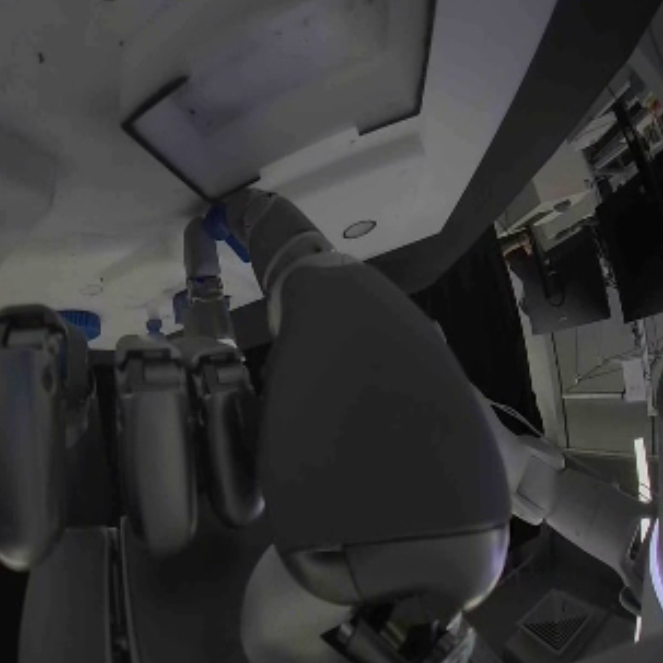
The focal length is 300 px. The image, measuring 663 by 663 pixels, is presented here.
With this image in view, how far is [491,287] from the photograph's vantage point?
50.85 inches

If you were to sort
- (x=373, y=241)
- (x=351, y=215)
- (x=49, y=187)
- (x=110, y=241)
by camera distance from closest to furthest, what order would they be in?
(x=49, y=187) → (x=110, y=241) → (x=351, y=215) → (x=373, y=241)

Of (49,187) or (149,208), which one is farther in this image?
(149,208)

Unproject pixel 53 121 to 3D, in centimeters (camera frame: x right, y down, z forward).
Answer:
(-7.2, -4.5, 4.6)

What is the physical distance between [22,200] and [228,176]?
6.3 cm

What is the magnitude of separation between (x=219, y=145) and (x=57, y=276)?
0.128 meters

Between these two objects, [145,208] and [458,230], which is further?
[458,230]

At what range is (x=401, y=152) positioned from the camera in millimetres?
119

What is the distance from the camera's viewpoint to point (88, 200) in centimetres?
7.9

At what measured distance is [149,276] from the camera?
5.57 inches

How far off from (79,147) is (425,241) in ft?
0.926

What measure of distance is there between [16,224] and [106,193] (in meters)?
0.035

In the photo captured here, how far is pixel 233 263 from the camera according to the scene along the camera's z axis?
17.5cm

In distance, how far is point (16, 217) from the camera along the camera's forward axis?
0.170 feet

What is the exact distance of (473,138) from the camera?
0.129m

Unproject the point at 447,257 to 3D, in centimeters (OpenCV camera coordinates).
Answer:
(16.5, -8.1, 39.8)

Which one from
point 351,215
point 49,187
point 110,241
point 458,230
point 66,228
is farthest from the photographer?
point 458,230

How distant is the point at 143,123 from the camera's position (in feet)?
0.150

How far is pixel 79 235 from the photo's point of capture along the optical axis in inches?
3.66

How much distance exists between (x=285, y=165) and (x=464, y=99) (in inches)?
3.05

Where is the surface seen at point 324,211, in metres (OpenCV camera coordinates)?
(-0.002, -0.048, 0.142)

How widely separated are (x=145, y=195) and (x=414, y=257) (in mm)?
293

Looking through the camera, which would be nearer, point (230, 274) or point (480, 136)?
point (480, 136)
